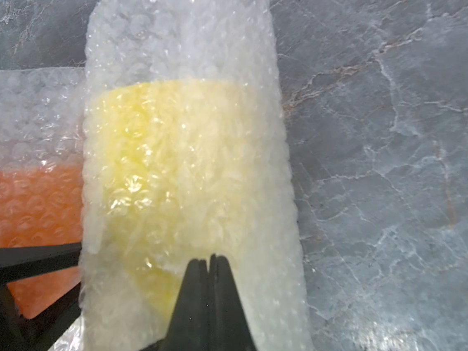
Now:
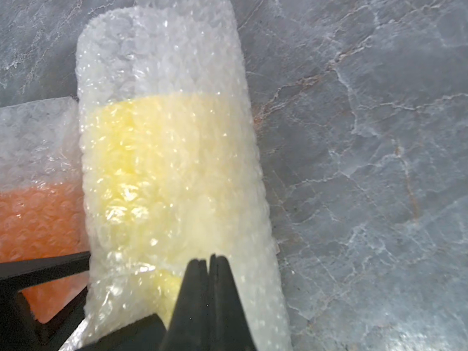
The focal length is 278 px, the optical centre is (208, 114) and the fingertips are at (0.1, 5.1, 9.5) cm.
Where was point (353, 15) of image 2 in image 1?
[404, 4]
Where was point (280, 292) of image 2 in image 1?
[301, 290]
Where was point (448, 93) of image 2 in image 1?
out of view
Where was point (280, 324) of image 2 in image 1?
[304, 325]
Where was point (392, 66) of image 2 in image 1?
[441, 63]
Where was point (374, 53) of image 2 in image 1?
[423, 47]
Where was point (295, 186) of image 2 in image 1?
[323, 180]
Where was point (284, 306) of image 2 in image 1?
[306, 306]
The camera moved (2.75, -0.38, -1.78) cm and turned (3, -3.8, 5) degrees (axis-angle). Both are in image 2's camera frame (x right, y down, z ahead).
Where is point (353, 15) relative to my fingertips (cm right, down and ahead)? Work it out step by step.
Same point in image 1: (404, 4)
Lens distortion: small
With the camera's turn undone = (404, 4) rotated by (-3, 3.8, -5) degrees = (418, -2)
Disparity in x = 418 − 353 = 65 px
Pixels from centre = 418 − 208 = 210 px
Depth = (focal length × move right − pixels from centre × move ahead) ÷ disparity = (278 × 2.75 − 210 × (-1.78)) ÷ 65 = (764.5 − (-373.8)) ÷ 65 = 1138.3 ÷ 65 = 17.5 cm
Right of the camera ≈ 9.2 cm
Down from the camera ≈ -5.8 cm
From the fingertips = (right, down, depth) − fingertips = (9.2, -5.8, 17.5) − (0.1, 5.1, 9.5) = (9.1, -10.9, 8.0) cm
Between the fingers? no
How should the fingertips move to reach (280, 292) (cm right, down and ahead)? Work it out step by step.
Same point in image 1: (301, 290)
Lens distortion: small
With the camera's turn undone = (301, 290) rotated by (-3, 3.8, -5) degrees = (343, 306)
Disparity in x = 343 − 280 = 63 px
Pixels from centre = 343 − 208 = 135 px
Depth = (focal length × move right − pixels from centre × move ahead) ÷ disparity = (278 × 2.75 − 135 × (-1.78)) ÷ 63 = (764.5 − (-240.3)) ÷ 63 = 1004.8 ÷ 63 = 15.9 cm
Right of the camera ≈ 4.2 cm
Down from the camera ≈ 9.5 cm
From the fingertips = (right, down, depth) − fingertips = (4.2, 9.5, 15.9) − (0.1, 5.1, 9.5) = (4.1, 4.4, 6.4) cm
Between the fingers? no
